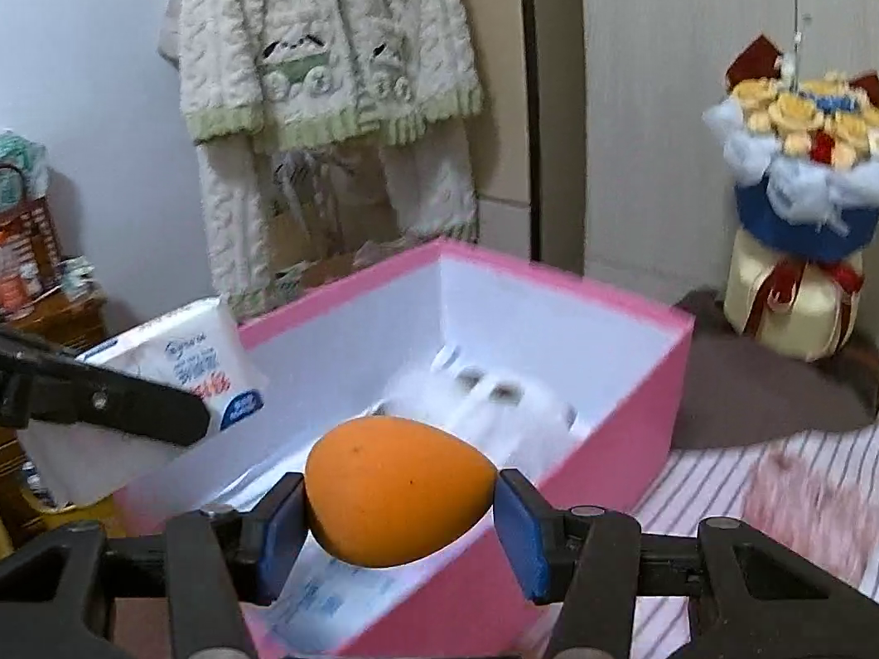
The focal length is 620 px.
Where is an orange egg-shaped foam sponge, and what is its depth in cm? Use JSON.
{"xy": [393, 488], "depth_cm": 13.0}
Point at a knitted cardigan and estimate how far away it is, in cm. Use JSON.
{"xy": [306, 43], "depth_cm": 91.6}
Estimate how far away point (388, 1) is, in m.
1.01
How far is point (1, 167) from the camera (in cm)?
109.4
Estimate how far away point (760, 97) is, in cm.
58.2
